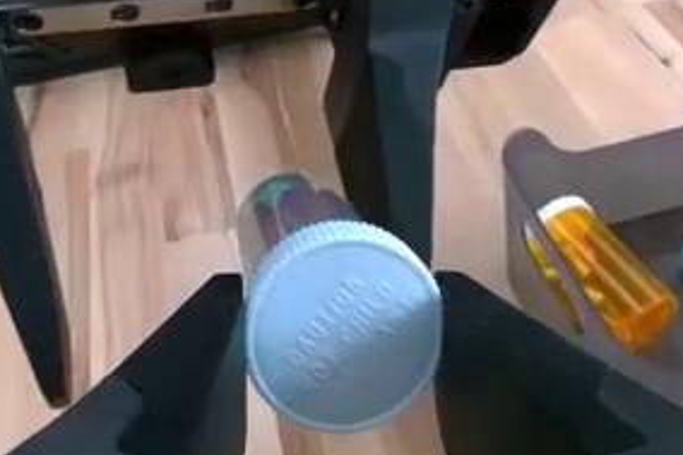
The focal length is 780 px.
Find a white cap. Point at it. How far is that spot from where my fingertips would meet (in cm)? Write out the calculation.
Where the fingertips would meet: pixel (350, 305), depth ≈ 10.9 cm
White cap: pixel (345, 309), depth ≈ 9.7 cm
Forward = object depth − fingertip depth = 9.7 − 10.9 = -1.2 cm
Right of the fingertips ≈ -0.2 cm
Down from the fingertips ≈ -0.1 cm
Total distance = √(forward² + right² + down²) = √((-1.2)² + (-0.2)² + (-0.1)²) = 1.2 cm
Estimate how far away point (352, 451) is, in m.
0.350
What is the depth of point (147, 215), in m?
0.470
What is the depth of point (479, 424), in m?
0.082
